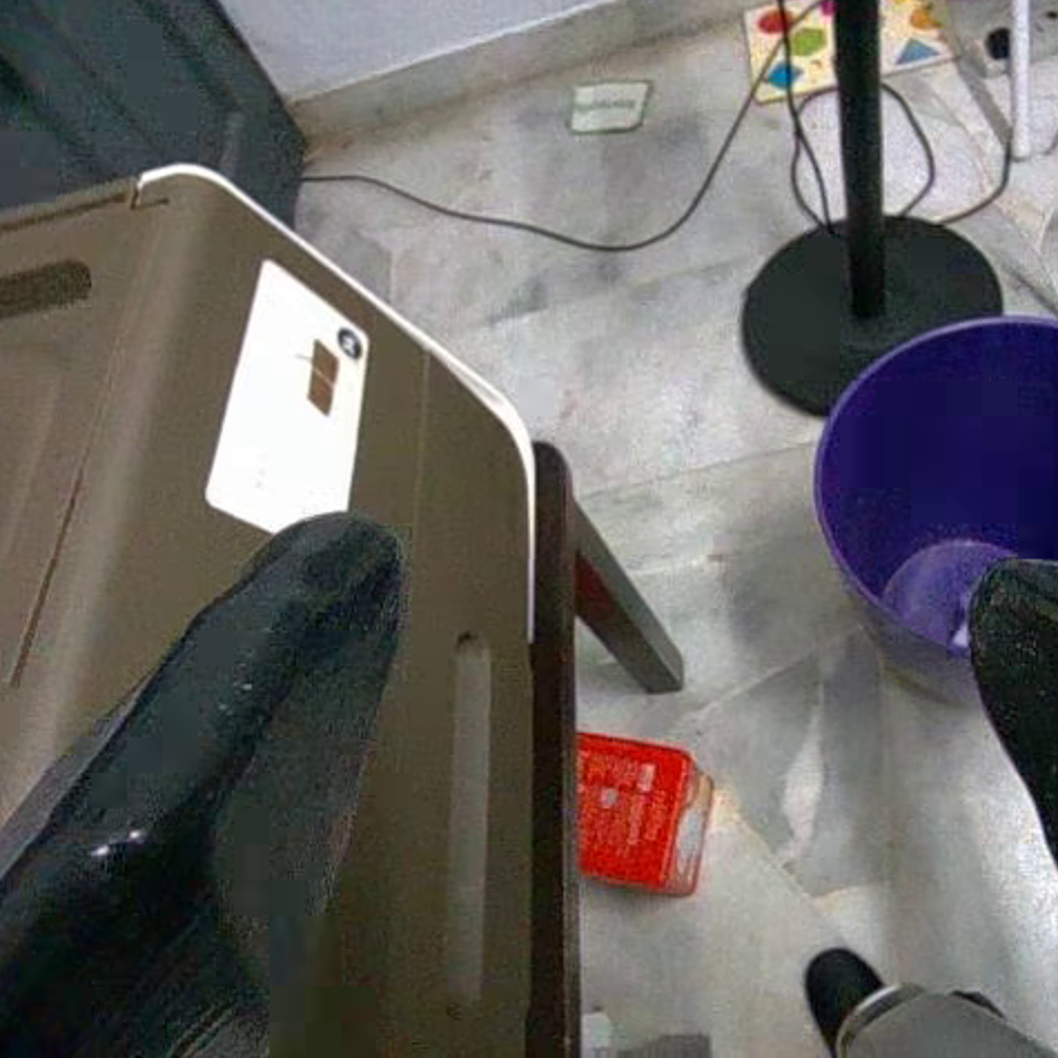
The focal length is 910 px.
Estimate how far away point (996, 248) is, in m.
1.023
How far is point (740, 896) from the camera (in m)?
0.806
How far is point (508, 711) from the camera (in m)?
0.368
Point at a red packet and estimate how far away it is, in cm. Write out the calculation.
Location: (638, 811)
Opposite edges: (626, 885), (649, 742)
Span in pixels = sqrt((649 - 626)**2 + (885 - 742)**2) = 145 px
Real span ~ 11.5 cm
Distance = focal length * real span / span in pixels = 910 * 11.5 / 145 = 72.2 cm
